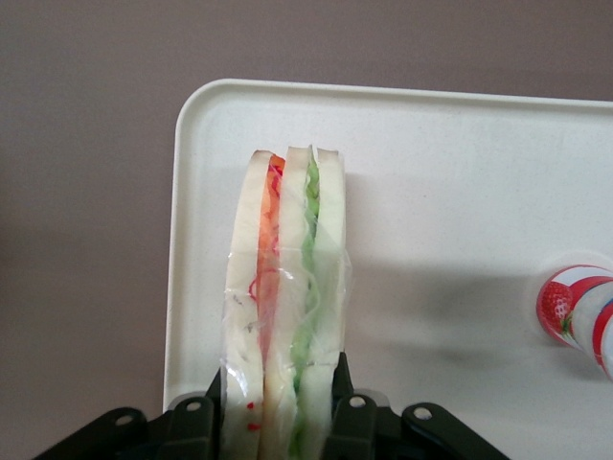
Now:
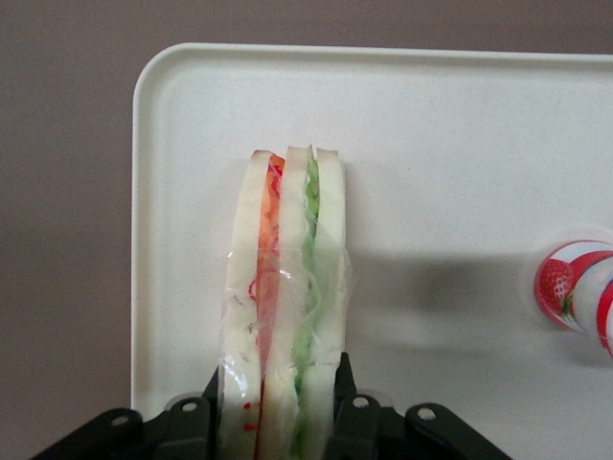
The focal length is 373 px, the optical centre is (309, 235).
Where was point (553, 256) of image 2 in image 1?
[554, 279]
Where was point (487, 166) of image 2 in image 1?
[495, 195]
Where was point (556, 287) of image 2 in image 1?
[557, 307]
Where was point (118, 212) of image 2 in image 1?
[156, 228]
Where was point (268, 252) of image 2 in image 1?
moved
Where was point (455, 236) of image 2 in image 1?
[465, 258]
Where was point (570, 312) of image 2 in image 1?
[569, 331]
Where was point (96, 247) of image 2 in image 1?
[134, 259]
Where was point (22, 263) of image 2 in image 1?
[65, 272]
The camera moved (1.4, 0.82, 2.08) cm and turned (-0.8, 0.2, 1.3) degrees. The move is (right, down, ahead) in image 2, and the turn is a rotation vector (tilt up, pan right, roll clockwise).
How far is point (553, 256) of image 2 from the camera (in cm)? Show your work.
In image 1: (554, 279)
Lens distortion: small
With the camera's turn undone = (554, 279) rotated by (0.8, -0.2, -1.3) degrees = (553, 268)
Disparity in y = 268 − 256 = 12 px
Pixels from centre = 268 − 235 = 33 px
Depth = (focal length × move down − pixels from centre × move ahead) ÷ disparity = (373 × 0.82 − 33 × 2.08) ÷ 12 = (305.86 − 68.64) ÷ 12 = 237.22 ÷ 12 = 19.8 cm
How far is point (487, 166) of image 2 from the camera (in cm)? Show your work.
In image 1: (495, 195)
Lens distortion: small
With the camera's turn undone = (495, 195) rotated by (0.8, -0.2, -1.3) degrees = (493, 186)
Disparity in y = 186 − 166 = 20 px
Pixels from centre = 186 − 235 = -49 px
Depth = (focal length × move down − pixels from centre × move ahead) ÷ disparity = (373 × 0.82 − (-49) × 2.08) ÷ 20 = (305.86 − (-101.92)) ÷ 20 = 407.78 ÷ 20 = 20.4 cm
